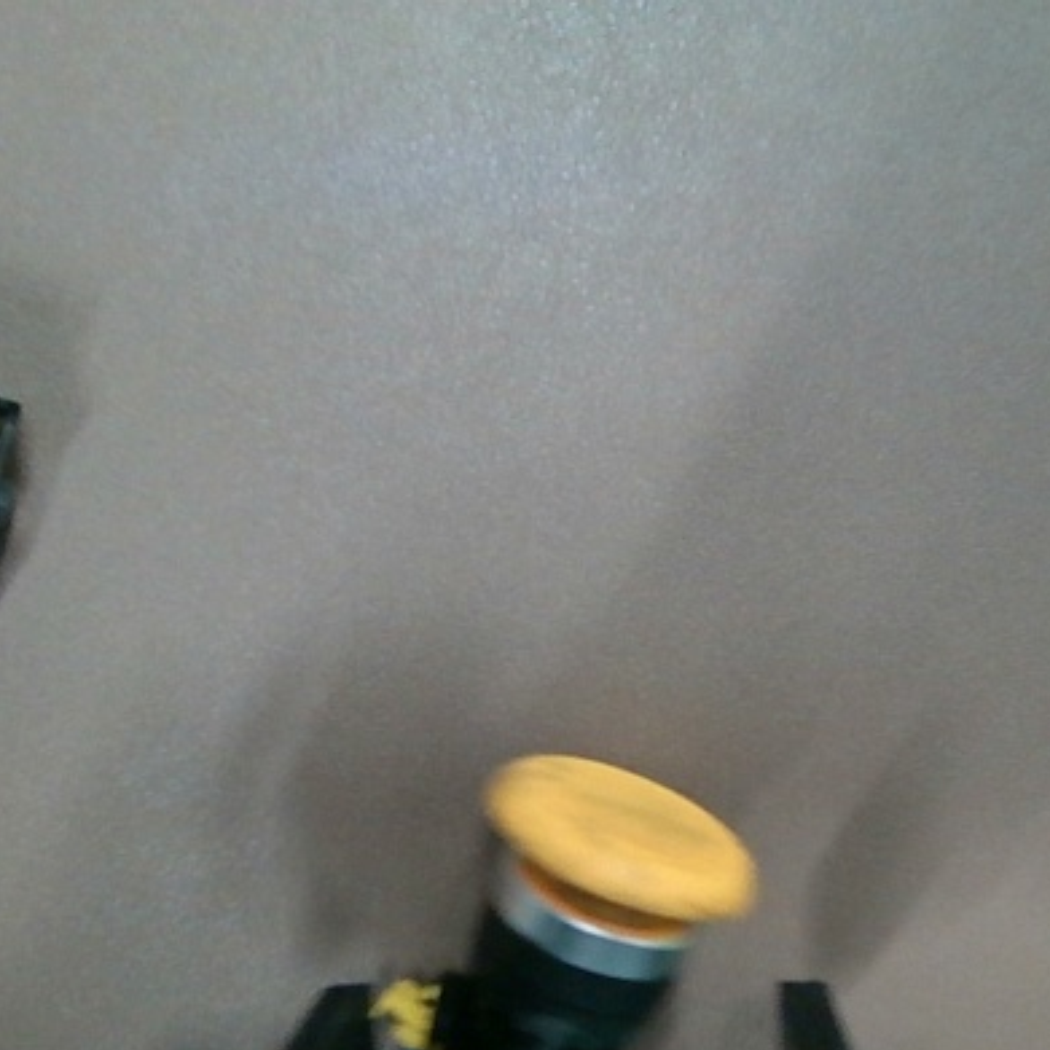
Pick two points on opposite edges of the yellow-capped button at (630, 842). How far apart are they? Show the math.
Actual size ≈ 3.9 cm
Edges: (492, 781), (752, 896)
Size in the image = √((752 - 492)² + (896 - 781)²) = 284 px
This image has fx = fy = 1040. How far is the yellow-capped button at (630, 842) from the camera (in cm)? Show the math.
Depth = focal length · actual size / size in the image = 1040 · 3.9 / 284 = 14.3 cm
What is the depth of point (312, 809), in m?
0.161
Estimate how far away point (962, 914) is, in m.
0.173
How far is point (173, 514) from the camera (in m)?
0.152
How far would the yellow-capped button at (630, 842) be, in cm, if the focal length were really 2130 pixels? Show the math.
Depth = focal length · actual size / size in the image = 2130 · 3.9 / 284 = 29.2 cm
